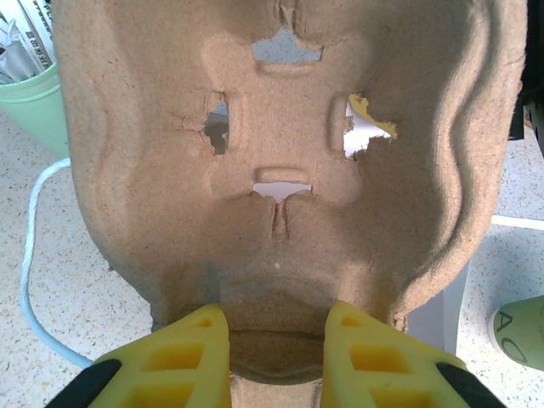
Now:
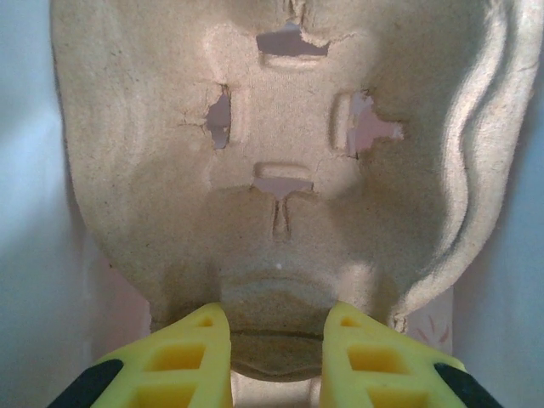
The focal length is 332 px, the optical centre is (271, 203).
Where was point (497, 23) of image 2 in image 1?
moved
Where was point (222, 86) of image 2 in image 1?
moved
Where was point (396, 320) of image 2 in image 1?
moved
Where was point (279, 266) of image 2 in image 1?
moved
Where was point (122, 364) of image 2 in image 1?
on the gripper
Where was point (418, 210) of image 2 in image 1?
moved
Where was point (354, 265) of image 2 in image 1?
moved
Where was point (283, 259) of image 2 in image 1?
moved
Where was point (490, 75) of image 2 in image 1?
moved
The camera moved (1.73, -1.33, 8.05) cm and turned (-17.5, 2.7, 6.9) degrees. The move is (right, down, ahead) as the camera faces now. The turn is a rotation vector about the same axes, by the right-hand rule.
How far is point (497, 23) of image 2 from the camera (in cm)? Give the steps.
Same point in image 1: it moved, so can't triangulate
Depth by eye: about 6.7 cm
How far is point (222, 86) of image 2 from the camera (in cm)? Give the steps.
Same point in image 1: it moved, so can't triangulate
Depth by eye: about 9.6 cm
